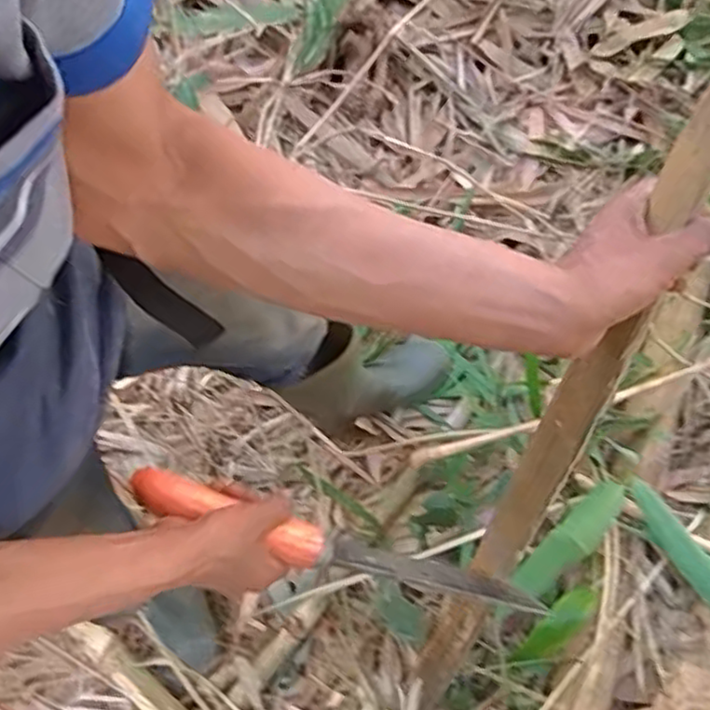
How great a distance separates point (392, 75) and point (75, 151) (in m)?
1.23

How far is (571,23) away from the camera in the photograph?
1.52 m

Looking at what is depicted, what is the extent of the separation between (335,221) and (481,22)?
1.34m

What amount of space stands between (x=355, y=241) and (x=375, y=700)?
824mm

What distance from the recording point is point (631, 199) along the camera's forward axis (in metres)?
0.41

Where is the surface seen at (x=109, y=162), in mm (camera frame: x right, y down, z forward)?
(-104, -81, 298)

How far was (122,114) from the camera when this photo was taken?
281 millimetres

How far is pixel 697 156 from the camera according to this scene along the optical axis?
0.37 metres

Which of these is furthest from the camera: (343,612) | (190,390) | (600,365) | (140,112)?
(190,390)

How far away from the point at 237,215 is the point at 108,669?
0.90 meters

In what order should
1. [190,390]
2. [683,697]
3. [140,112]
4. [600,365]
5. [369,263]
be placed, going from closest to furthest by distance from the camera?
[140,112], [369,263], [600,365], [683,697], [190,390]

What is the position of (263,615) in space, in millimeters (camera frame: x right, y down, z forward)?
(-140, 398, 1078)

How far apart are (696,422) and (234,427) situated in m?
0.76

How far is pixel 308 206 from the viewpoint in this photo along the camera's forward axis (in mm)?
337

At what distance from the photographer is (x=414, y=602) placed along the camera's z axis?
1.06 meters

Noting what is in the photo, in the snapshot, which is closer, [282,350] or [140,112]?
[140,112]

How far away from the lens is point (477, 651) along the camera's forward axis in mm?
978

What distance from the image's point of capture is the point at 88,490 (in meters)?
0.62

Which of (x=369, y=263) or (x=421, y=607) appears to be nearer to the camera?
(x=369, y=263)

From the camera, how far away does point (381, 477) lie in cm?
114.9

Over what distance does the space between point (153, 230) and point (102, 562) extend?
0.21 m

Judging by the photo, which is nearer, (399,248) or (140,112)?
(140,112)

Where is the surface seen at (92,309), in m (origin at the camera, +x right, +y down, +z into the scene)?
(-0.169, -0.029, 0.454)
